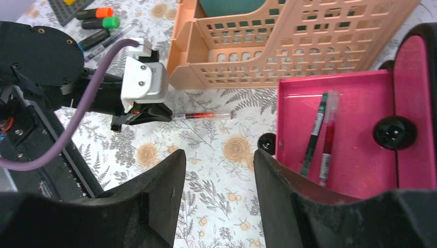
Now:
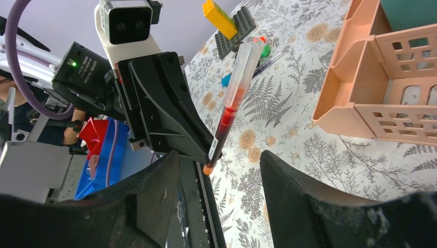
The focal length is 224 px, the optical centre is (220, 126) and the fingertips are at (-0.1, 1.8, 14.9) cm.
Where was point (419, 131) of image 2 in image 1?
[225, 79]
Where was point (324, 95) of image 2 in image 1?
[170, 61]
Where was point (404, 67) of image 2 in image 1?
[215, 41]
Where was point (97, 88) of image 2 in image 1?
out of view
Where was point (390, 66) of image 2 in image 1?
[208, 40]
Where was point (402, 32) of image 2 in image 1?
[211, 18]
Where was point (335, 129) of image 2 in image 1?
[181, 85]
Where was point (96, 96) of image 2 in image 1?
out of view
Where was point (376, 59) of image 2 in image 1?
[199, 34]
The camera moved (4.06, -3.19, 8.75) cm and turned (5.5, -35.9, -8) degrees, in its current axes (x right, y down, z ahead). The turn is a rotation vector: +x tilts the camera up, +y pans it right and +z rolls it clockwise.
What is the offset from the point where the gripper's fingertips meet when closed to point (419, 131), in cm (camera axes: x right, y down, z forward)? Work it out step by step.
In image 1: (225, 79)
Lens distortion: small, but there's too little parallax to triangulate reliably
Depth: about 21.5 cm
Right of the camera: about 19.4 cm
Down from the camera: about 0.5 cm
Offset = (right, down, depth) - fingertips = (19.4, 0.5, 21.5) - (-0.1, 1.8, 14.9) = (19.5, -1.3, 6.6) cm
Between the fingers? no
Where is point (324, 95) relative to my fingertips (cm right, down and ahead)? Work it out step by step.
In image 1: (170, 61)
Lens distortion: small, but there's too little parallax to triangulate reliably
Depth: about 30.9 cm
Right of the camera = (x - centre x) * depth / focal length = (324 - 220) * 30.9 / 224 = 14.3 cm
Down from the camera = (y - centre y) * depth / focal length = (95 - 126) * 30.9 / 224 = -4.3 cm
Offset = (right, down, depth) - fingertips = (14.3, -4.3, 30.9) - (-0.1, 1.8, 14.9) = (14.4, -6.1, 16.0) cm
Between the fingers? no
